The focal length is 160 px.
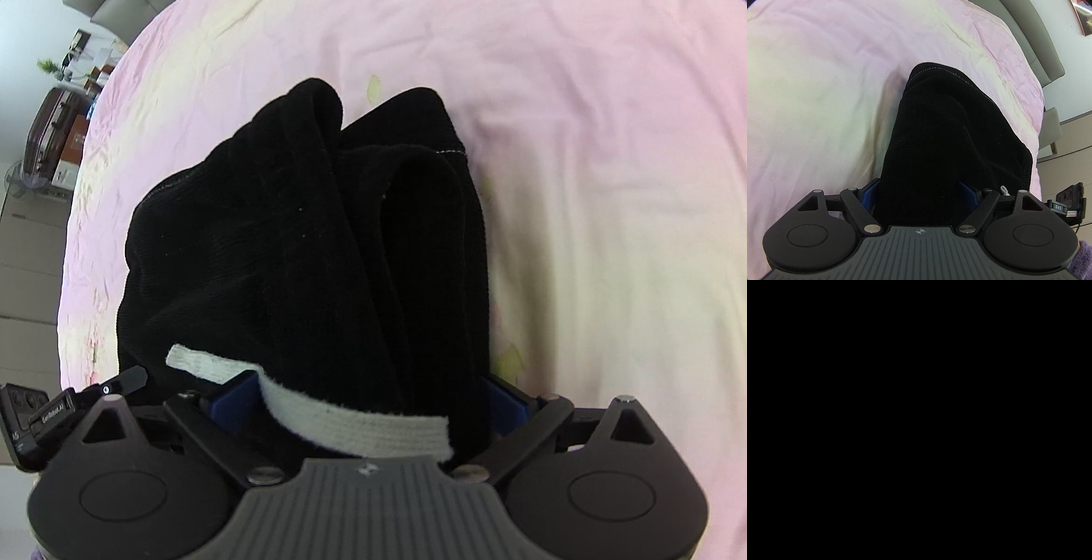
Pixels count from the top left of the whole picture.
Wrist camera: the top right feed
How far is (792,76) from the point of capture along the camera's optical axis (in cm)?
9.5

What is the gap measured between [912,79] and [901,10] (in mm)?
206

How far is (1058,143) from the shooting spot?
1.184m

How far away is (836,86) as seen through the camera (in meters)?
0.125

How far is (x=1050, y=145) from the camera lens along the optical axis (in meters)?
1.254

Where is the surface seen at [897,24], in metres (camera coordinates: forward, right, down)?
(0.206, -0.038, -0.195)

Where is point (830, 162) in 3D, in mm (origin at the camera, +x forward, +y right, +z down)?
(109, -69, 15)

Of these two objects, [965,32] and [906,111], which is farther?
[965,32]

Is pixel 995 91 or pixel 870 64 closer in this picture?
pixel 870 64

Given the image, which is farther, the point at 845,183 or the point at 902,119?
the point at 902,119

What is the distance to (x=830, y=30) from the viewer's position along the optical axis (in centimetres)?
12.6

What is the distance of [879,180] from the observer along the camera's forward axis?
0.417ft

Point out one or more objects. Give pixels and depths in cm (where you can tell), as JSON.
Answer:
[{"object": "similar black module", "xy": [1066, 201]}, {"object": "pink bed", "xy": [811, 86], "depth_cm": 10.8}]

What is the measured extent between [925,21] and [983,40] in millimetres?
385

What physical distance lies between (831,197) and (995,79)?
1.789ft

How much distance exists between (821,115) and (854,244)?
103 millimetres

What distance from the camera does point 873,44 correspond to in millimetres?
164

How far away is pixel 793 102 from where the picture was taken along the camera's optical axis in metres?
0.094
